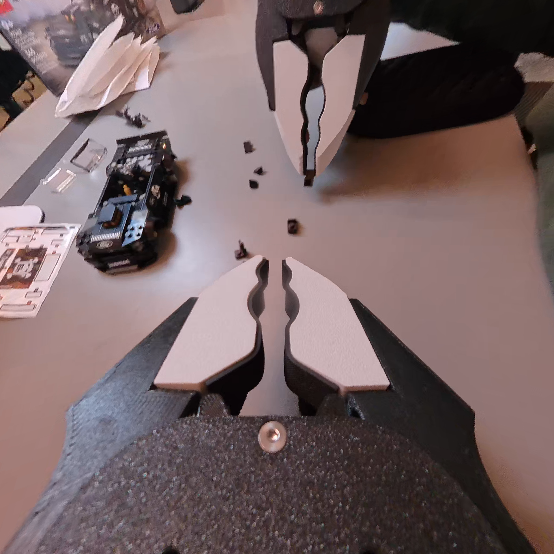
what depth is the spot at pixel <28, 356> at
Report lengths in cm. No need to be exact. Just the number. 20
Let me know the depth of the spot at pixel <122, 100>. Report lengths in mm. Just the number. 394
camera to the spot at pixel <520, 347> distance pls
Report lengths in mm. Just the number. 147
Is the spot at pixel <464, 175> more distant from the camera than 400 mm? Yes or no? No
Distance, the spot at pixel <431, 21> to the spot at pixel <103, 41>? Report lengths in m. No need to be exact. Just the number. 0.45
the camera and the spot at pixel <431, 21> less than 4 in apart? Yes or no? No
